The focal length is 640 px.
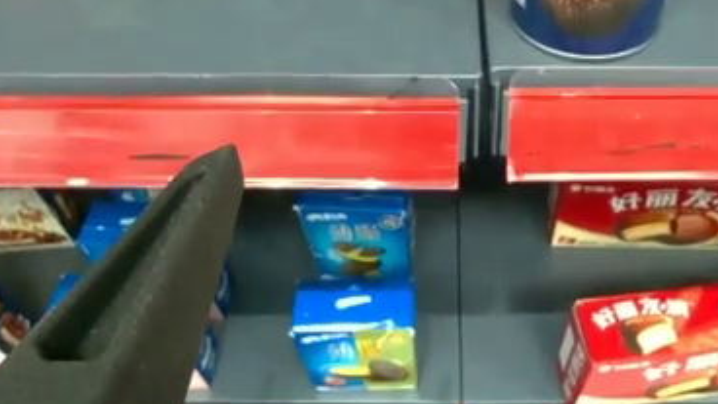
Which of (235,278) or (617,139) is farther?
(235,278)

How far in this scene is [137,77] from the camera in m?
0.28

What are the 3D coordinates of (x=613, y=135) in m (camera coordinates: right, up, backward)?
(0.103, 0.027, -0.247)

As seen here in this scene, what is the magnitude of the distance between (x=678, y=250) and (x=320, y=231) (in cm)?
37.0

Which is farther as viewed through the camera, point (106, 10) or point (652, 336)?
point (652, 336)

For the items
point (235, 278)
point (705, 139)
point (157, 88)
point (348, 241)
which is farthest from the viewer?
point (235, 278)

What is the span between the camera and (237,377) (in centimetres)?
62.2

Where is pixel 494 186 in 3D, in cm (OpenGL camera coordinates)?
(15.3, 1.8, -70.5)

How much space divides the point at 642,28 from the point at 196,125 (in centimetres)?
18.5

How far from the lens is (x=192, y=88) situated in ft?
0.91

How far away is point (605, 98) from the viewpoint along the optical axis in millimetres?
241

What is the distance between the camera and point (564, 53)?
246 mm

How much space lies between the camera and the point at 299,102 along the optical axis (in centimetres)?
26.3

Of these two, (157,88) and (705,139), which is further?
(157,88)

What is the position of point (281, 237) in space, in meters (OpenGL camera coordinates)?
(-0.080, -0.037, -0.705)

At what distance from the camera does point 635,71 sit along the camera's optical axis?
24.1 centimetres

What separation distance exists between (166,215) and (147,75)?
0.19 m

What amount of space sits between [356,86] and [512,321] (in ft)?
1.36

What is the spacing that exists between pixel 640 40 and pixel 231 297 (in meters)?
0.52

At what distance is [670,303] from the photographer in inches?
18.99

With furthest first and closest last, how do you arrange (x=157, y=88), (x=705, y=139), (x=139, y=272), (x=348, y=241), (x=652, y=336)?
(x=348, y=241)
(x=652, y=336)
(x=157, y=88)
(x=705, y=139)
(x=139, y=272)

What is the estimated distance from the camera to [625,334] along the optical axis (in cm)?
47.8

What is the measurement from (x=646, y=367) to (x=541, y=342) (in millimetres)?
129
